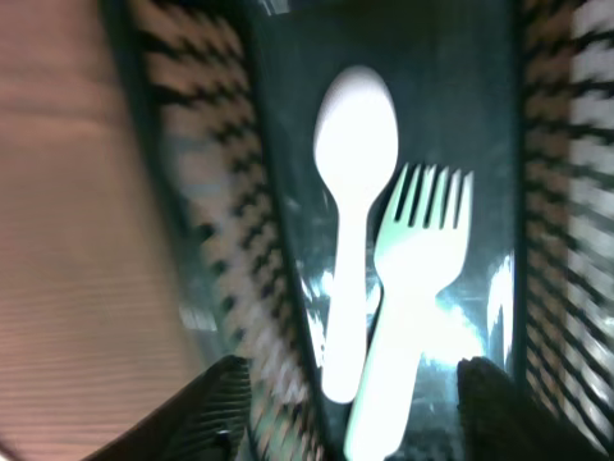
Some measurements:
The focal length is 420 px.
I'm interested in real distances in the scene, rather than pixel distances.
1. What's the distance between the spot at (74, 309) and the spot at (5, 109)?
101 mm
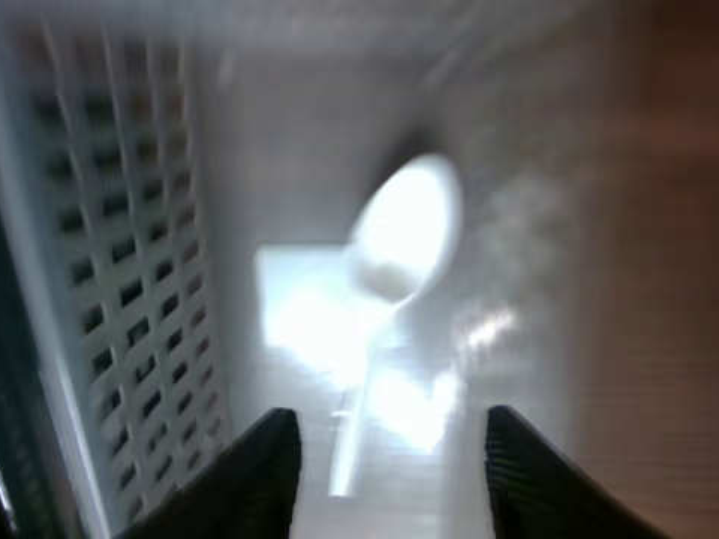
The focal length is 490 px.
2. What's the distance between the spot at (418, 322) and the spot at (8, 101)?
155 mm
